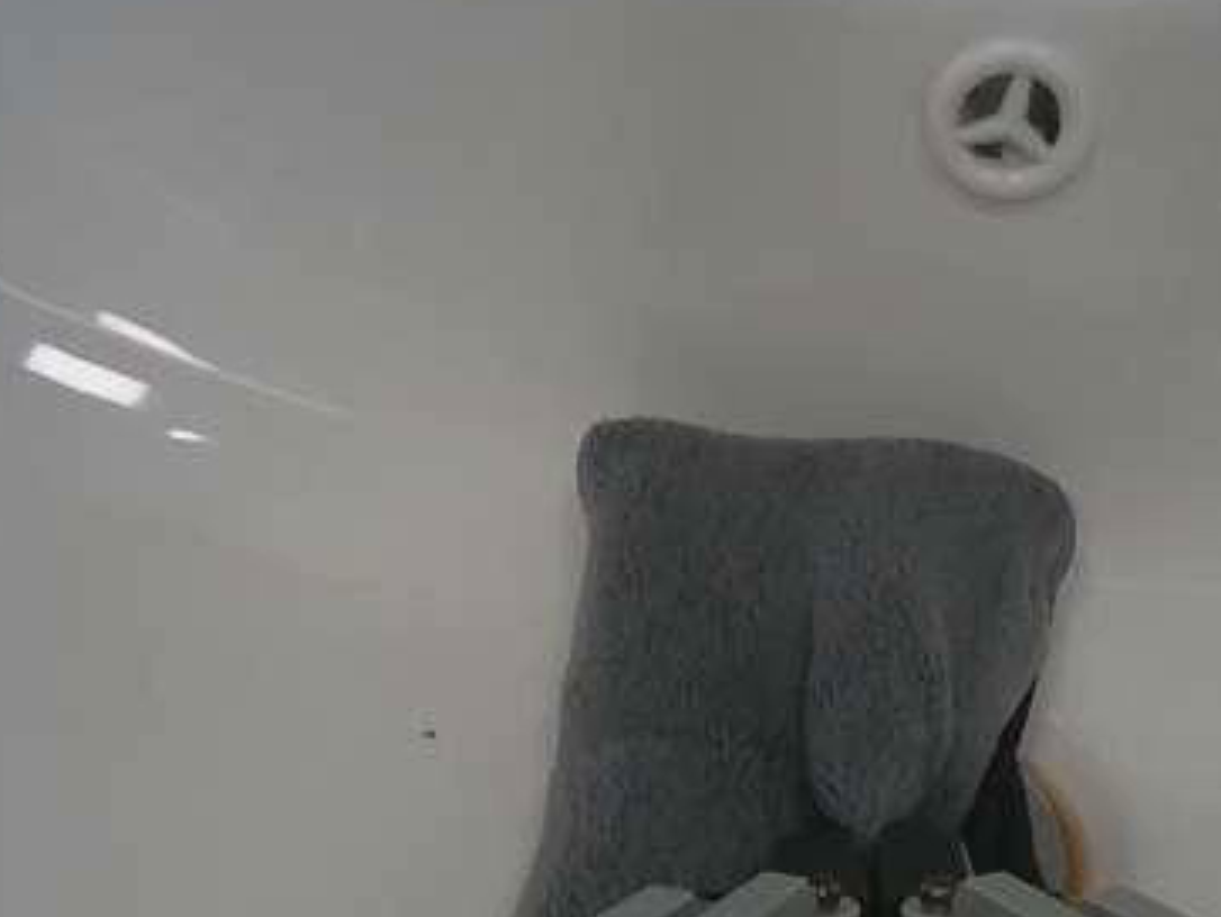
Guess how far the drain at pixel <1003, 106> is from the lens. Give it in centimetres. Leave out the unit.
22.6
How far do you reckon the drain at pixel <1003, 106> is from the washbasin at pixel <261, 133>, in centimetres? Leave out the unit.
13.6
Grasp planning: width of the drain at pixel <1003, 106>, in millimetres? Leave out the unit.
28
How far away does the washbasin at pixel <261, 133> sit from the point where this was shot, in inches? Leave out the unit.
9.5
